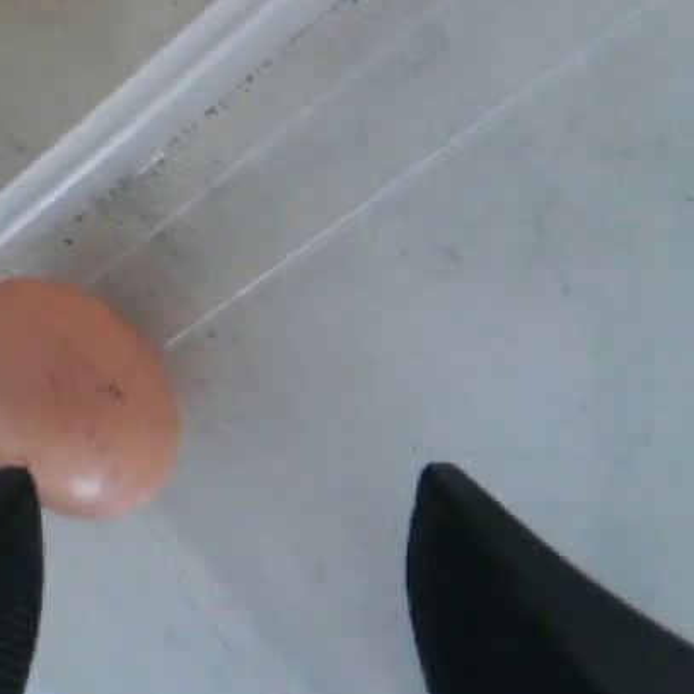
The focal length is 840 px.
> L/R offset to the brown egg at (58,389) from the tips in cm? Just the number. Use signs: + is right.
-3.3
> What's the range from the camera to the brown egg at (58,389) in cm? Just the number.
16.6
